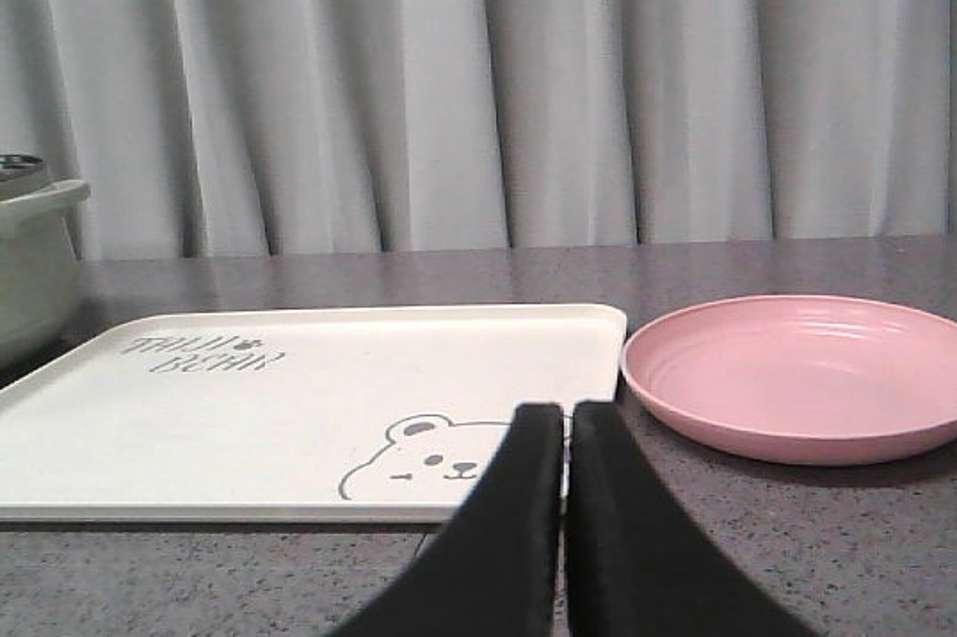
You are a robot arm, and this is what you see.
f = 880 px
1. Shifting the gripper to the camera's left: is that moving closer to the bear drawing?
yes
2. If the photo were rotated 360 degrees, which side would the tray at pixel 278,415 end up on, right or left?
left
